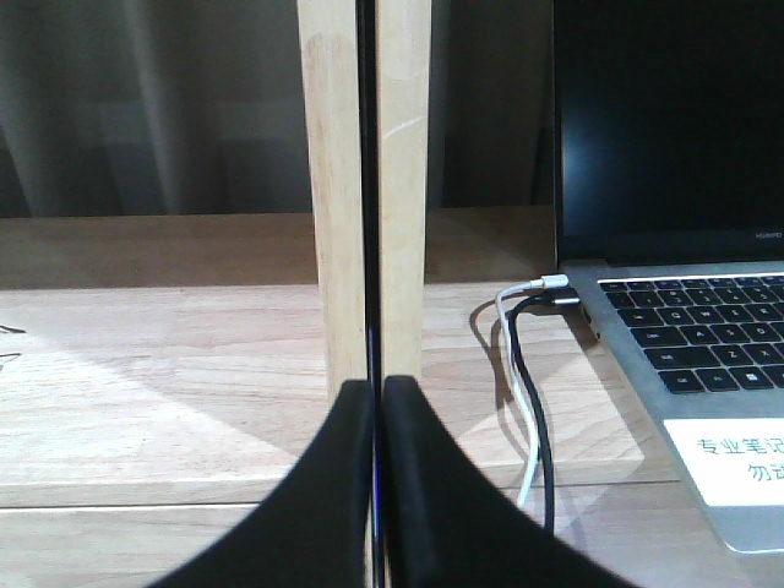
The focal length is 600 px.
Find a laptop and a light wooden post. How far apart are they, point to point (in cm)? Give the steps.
Laptop: pixel (670, 85), depth: about 42.9 cm
Light wooden post: pixel (327, 21), depth: about 17.3 cm
Offset in the image plane: about 22.9 cm
Depth offset = 42.9 - 17.3 = 25.6 cm
Distance = sqrt(offset in the image plane^2 + depth offset^2) = sqrt(22.9^2 + 25.6^2) = 34.3 cm
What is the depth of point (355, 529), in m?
0.069
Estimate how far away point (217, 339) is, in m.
0.386
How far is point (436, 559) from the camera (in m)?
0.063
